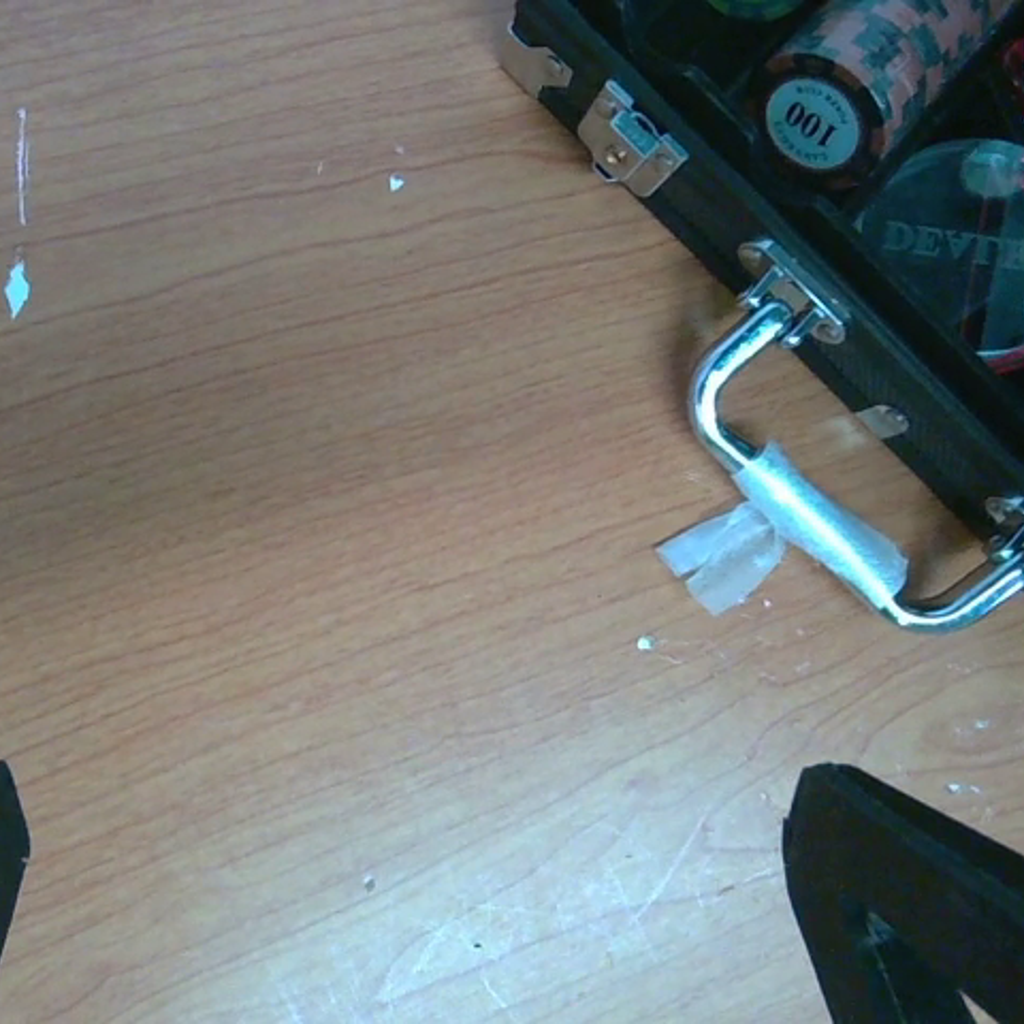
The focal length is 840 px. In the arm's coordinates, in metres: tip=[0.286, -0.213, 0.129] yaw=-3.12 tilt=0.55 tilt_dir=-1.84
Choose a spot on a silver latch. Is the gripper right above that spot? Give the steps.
Silver latch: at (636, 158)
Where the gripper would land: (325, 695)
Error right in the picture: about 0.075 m
Error up in the picture: about 0.135 m
Picture right, in the arm's axes = (cos(yaw), sin(yaw)) = (cos(-3.12), sin(-3.12)) = (-1.000, -0.022)
Picture up, in the arm's axes = (-sin(yaw), cos(yaw)) = (0.022, -1.000)
Move = error right * picture right + error up * picture up = 0.075 * (-1.000, -0.022) + 0.135 * (0.022, -1.000) = (-0.072, -0.137) m
Goal = tip + move = (0.286, -0.213) + (-0.072, -0.137) = (0.214, -0.350) m
Distance to move = sqrt((-0.072)^2 + (-0.137)^2) = 0.155 m
Lined up (within 0.02 m)? 0.155 >= 0.02, so no
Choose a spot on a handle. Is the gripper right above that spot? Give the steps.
Handle: at (850, 549)
Where the gripper would land: (325, 695)
Error right in the picture: about 0.138 m
Error up in the picture: about 0.037 m
Picture right, in the arm's axes = (cos(yaw), sin(yaw)) = (cos(-3.12), sin(-3.12)) = (-1.000, -0.022)
Picture up, in the arm's axes = (-sin(yaw), cos(yaw)) = (0.022, -1.000)
Move = error right * picture right + error up * picture up = 0.138 * (-1.000, -0.022) + 0.037 * (0.022, -1.000) = (-0.137, -0.040) m
Goal = tip + move = (0.286, -0.213) + (-0.137, -0.040) = (0.149, -0.253) m
Distance to move = sqrt((-0.137)^2 + (-0.040)^2) = 0.143 m
Lined up (within 0.02 m)? 0.143 >= 0.02, so no
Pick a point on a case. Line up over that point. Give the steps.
Case: at (647, 80)
Where the gripper would land: (325, 695)
Error right in the picture: about 0.072 m
Error up in the picture: about 0.147 m
Picture right, in the arm's axes = (cos(yaw), sin(yaw)) = (cos(-3.12), sin(-3.12)) = (-1.000, -0.022)
Picture up, in the arm's axes = (-sin(yaw), cos(yaw)) = (0.022, -1.000)
Move = error right * picture right + error up * picture up = 0.072 * (-1.000, -0.022) + 0.147 * (0.022, -1.000) = (-0.069, -0.149) m
Goal = tip + move = (0.286, -0.213) + (-0.069, -0.149) = (0.217, -0.362) m
Distance to move = sqrt((-0.069)^2 + (-0.149)^2) = 0.164 m
Lined up already (within 0.02 m)? 0.164 >= 0.02, so no
